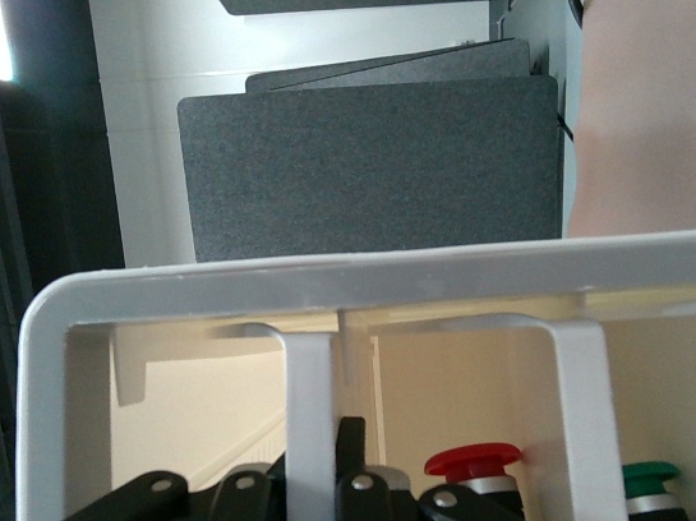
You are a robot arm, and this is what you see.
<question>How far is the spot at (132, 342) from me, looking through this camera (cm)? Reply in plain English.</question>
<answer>Its depth is about 14.2 cm.</answer>
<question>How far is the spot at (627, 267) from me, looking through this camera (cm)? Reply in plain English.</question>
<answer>11.7 cm from the camera.</answer>
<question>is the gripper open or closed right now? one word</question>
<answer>Open</answer>
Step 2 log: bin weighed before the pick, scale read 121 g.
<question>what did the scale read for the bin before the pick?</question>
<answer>The scale read 121 g.</answer>
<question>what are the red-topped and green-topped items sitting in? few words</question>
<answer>a pale divided bin</answer>
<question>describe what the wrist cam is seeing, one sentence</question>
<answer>A pale plastic bin with dividers holds a red-topped item and a green-topped item, with black gripper parts at the bottom edge and dark grey panels behind the bin.</answer>
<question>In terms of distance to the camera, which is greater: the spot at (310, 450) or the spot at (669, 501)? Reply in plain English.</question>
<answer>That would be the spot at (669, 501).</answer>
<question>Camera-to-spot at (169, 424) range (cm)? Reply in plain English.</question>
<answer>I'd say 17.1 cm.</answer>
